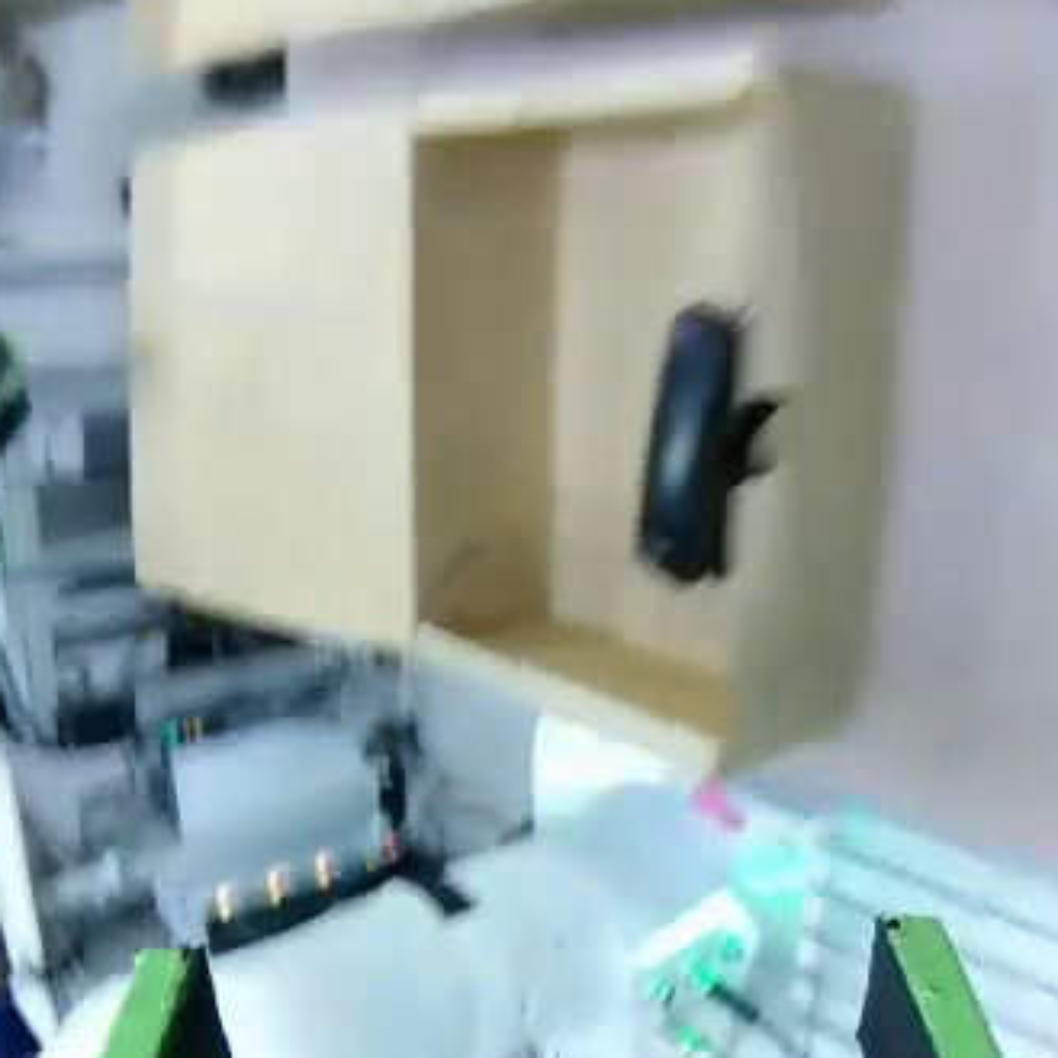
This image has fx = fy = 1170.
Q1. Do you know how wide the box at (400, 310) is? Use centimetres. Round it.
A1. Somewhere near 24 centimetres.

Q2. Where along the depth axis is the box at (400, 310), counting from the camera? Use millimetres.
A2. Estimated at 485 millimetres.

